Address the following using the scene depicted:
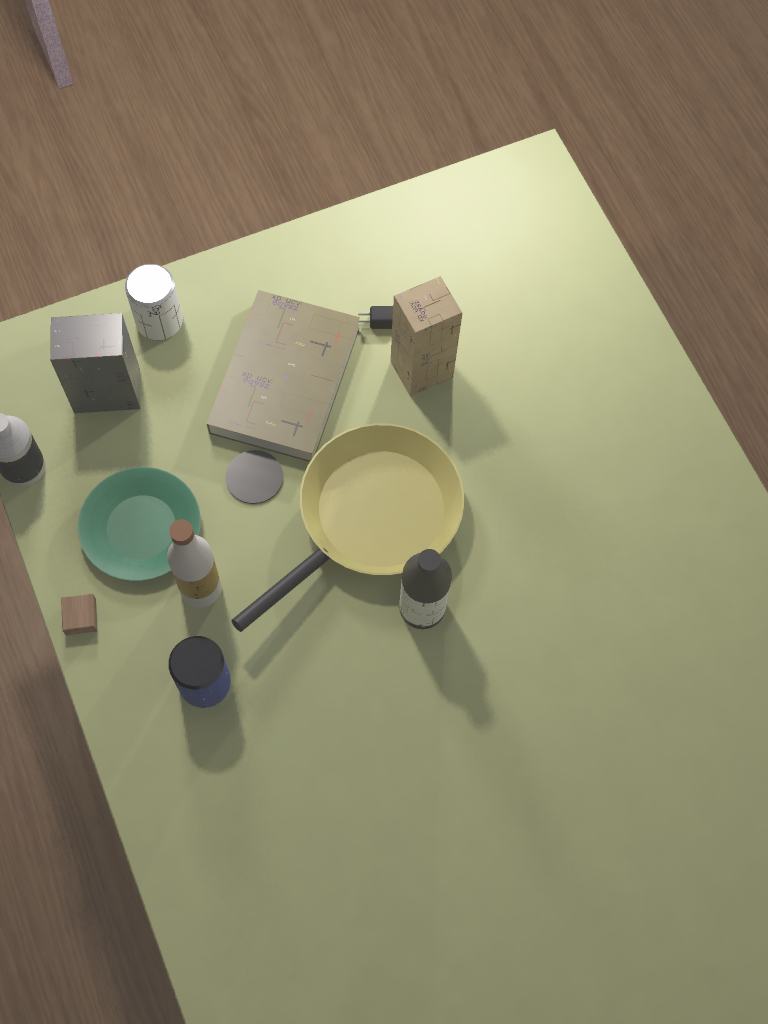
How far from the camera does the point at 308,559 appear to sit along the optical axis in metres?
1.863

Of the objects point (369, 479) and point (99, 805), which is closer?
point (369, 479)

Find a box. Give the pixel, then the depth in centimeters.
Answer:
(425, 335), 185.6 centimeters

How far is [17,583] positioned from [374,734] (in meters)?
1.166

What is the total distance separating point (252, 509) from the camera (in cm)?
194.1

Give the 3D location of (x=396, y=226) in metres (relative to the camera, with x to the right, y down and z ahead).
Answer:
(0.020, -0.466, 2.133)

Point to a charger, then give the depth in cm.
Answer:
[379, 317], 203.6 cm

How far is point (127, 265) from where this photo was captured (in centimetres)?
299.3

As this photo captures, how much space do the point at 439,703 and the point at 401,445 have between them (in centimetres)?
39.4

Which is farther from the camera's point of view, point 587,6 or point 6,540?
point 587,6

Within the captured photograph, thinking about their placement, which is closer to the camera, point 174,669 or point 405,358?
point 174,669

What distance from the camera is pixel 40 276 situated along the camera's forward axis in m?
2.978

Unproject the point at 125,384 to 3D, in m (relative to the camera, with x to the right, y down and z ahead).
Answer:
(-0.380, -0.187, 1.922)

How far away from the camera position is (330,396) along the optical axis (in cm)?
197.5

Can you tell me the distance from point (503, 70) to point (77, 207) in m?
1.092

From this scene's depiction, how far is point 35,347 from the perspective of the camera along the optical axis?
6.680 feet

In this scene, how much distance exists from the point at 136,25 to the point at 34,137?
0.407 meters

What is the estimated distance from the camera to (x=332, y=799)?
1.783 m

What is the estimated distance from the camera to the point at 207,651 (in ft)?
5.724
